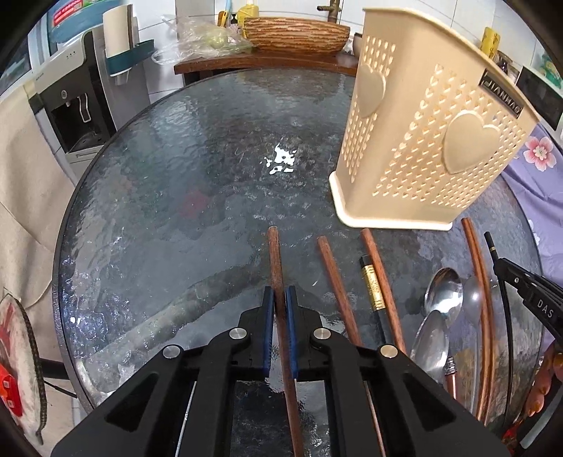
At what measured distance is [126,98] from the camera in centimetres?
48.6

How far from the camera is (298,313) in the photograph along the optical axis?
0.092m

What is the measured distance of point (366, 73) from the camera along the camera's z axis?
9.7 centimetres

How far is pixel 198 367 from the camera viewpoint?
64 mm

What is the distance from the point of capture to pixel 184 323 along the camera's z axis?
12.3 cm

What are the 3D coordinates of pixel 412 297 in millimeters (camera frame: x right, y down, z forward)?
(102, 47, 140)

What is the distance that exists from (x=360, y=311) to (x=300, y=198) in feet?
0.341

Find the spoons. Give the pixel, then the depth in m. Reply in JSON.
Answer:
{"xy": [443, 292], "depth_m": 0.121}

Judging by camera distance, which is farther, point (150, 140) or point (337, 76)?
point (337, 76)

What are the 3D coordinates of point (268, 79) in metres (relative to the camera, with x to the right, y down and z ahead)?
(-0.026, -0.320, 0.355)

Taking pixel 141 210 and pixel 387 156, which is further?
pixel 141 210

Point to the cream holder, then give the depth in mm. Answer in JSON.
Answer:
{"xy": [433, 141], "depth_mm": 93}

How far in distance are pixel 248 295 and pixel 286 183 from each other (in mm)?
105

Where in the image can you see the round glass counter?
[176,211]

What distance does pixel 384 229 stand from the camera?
0.171 metres

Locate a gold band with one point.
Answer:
(371, 285)

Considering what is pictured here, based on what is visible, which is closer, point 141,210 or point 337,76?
point 141,210

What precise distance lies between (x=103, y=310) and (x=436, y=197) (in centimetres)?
27.6

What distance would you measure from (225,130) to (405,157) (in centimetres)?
20.8

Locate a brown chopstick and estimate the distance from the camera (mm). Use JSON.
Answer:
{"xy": [274, 260], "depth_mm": 144}

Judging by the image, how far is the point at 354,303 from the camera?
0.137 metres

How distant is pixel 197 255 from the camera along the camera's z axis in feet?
0.488

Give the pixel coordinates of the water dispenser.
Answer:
[70, 105]
